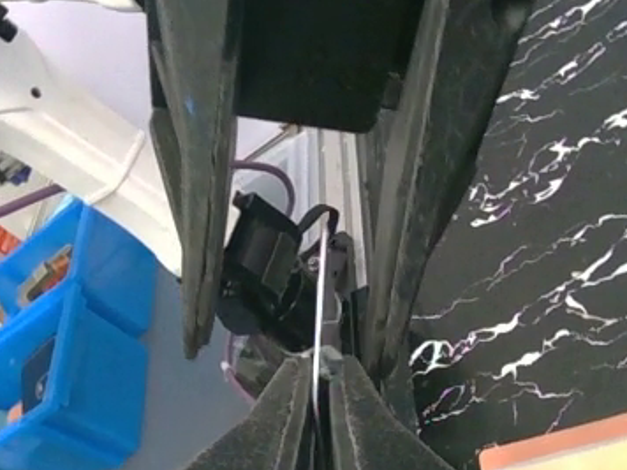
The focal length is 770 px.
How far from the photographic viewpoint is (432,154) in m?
0.152

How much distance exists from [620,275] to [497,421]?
0.123 meters

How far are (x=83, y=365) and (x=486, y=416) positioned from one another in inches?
15.78

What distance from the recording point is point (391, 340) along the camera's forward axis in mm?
154

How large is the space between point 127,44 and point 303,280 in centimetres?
36.5

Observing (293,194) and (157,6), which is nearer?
(157,6)

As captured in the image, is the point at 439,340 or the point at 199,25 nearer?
the point at 199,25

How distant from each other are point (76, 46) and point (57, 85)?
0.357 metres

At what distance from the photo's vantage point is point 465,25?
0.149 meters

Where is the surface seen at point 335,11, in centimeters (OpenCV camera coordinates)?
(0.5, -4.9, 17.2)

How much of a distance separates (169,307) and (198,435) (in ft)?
0.635

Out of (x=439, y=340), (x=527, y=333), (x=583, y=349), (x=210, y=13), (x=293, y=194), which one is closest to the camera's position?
(x=210, y=13)

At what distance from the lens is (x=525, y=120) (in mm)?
629

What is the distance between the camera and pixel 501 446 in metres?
0.447

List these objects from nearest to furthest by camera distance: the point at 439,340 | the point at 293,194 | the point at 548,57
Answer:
the point at 439,340 < the point at 548,57 < the point at 293,194

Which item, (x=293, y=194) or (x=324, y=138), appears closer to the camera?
(x=293, y=194)

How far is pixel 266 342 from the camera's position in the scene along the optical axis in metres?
0.617

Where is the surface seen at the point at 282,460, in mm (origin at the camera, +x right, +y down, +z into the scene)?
(-4, 28, 95)

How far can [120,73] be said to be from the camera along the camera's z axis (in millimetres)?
832

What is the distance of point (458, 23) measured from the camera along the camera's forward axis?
0.489 feet

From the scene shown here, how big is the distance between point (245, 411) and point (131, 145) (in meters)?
0.419

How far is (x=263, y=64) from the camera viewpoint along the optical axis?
0.183 m

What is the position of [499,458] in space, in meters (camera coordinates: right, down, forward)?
(0.110, 0.132, 0.443)
